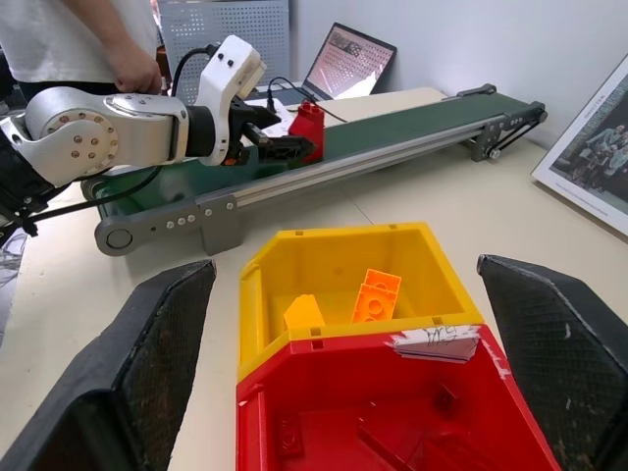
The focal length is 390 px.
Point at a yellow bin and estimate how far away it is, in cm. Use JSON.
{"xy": [324, 264], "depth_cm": 36.7}
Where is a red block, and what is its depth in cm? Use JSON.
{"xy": [332, 404], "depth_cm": 28.2}
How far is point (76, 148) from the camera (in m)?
0.290
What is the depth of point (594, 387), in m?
0.062
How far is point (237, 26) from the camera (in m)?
1.678
